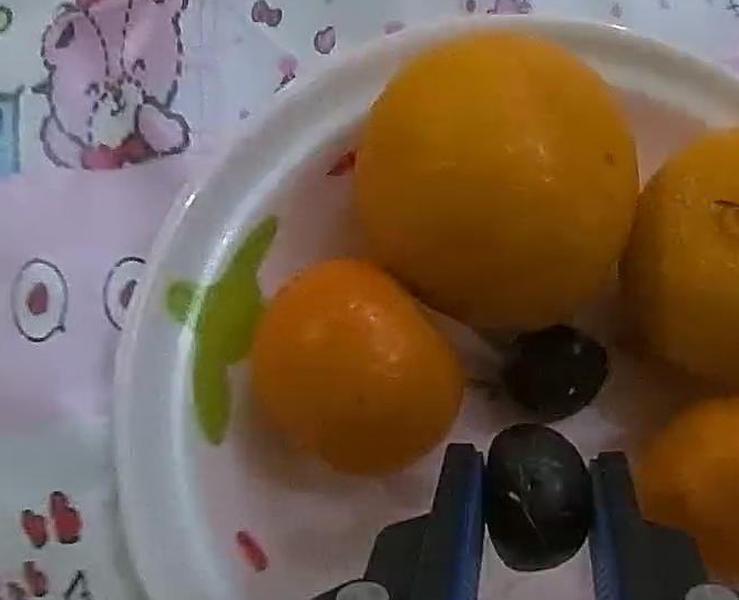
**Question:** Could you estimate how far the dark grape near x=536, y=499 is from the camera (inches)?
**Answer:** 4.3 in

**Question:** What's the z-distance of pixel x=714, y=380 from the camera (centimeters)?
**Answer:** 13.0 cm

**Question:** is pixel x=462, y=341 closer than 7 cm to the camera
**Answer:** No

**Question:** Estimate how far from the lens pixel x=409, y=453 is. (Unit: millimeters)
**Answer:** 134 mm

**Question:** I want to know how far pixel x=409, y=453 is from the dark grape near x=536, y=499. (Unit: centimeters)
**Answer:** 3.2 cm

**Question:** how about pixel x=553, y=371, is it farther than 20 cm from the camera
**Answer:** No

